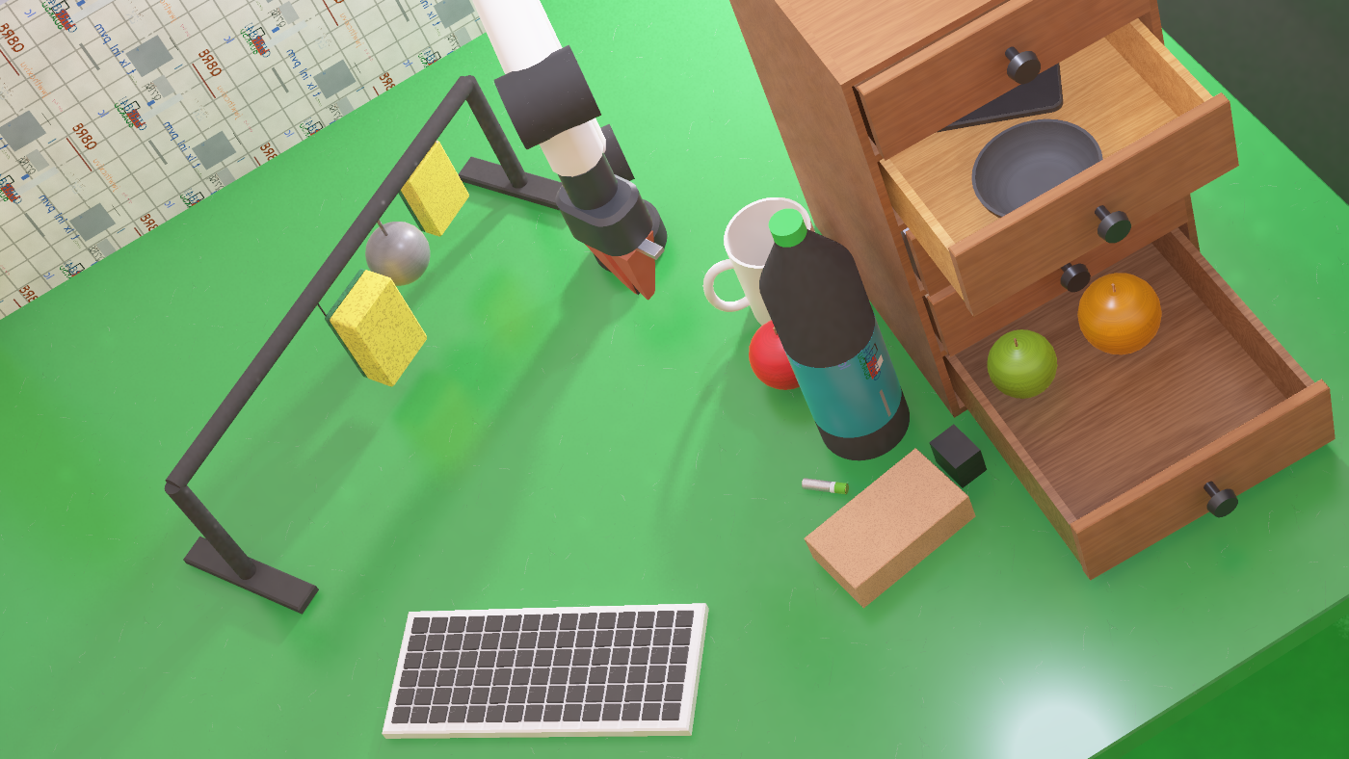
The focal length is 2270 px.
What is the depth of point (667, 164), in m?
2.457
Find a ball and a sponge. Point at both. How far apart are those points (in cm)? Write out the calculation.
Ball: pixel (398, 252), depth ≈ 231.5 cm
Sponge: pixel (376, 327), depth ≈ 228.4 cm
Difference in the image plane ≈ 7.8 cm
Depth difference = 231.5 - 228.4 = 3.1 cm
Distance = √(difference in the image plane² + depth difference²) = √(7.8² + 3.1²) = 8.4 cm
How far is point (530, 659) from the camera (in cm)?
212.1
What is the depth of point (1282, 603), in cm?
195.3
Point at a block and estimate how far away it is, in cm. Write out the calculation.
Location: (958, 456)
Edge pixels: (937, 435), (978, 476)
Size in pixels = √((978 - 937)² + (476 - 435)²) = 58 px
Actual size ≈ 5.3 cm
Distance from the camera = focal length · actual size / size in pixels = 2270 · 5.3 / 58 = 207.4 cm
